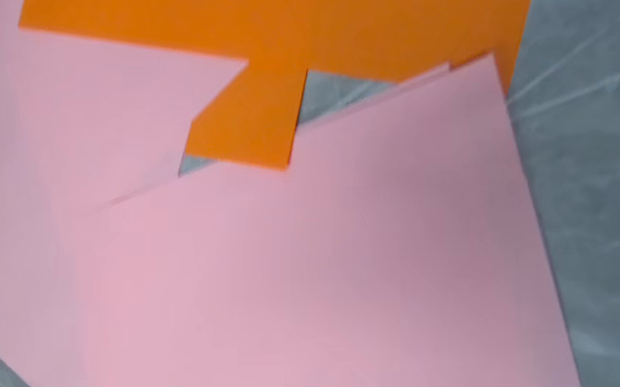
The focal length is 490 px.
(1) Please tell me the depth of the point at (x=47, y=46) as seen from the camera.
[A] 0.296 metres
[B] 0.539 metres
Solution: A
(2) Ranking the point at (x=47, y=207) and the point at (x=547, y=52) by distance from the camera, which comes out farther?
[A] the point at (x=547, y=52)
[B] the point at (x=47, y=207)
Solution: B
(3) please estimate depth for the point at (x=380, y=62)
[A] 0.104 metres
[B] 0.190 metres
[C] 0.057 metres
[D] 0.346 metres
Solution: B
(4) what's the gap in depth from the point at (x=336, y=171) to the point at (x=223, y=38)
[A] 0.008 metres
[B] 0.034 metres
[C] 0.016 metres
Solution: B
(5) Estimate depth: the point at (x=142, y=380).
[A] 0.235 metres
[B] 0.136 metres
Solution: A
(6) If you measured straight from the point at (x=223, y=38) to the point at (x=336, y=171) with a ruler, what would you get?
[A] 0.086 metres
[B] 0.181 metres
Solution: A
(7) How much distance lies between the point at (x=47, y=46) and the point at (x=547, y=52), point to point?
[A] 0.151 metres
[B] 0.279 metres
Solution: B
